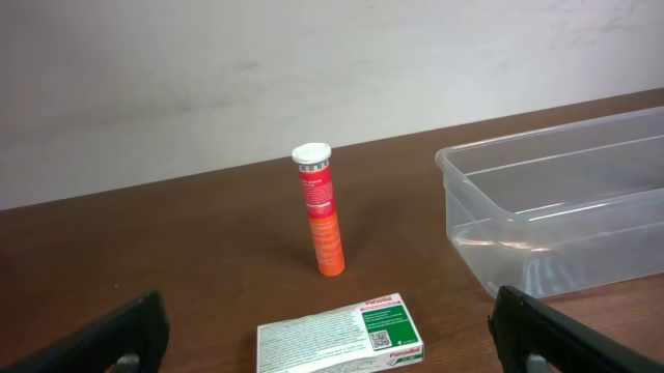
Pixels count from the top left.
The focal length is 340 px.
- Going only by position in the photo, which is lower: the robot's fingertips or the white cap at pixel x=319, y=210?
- the robot's fingertips
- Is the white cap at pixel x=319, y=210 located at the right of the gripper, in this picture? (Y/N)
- N
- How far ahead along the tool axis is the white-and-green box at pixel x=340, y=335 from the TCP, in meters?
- 0.107 m
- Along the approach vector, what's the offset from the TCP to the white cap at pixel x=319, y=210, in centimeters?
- 19.6 cm
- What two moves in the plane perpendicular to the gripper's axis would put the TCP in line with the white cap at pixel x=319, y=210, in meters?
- left: 0.013 m and down: 0.082 m
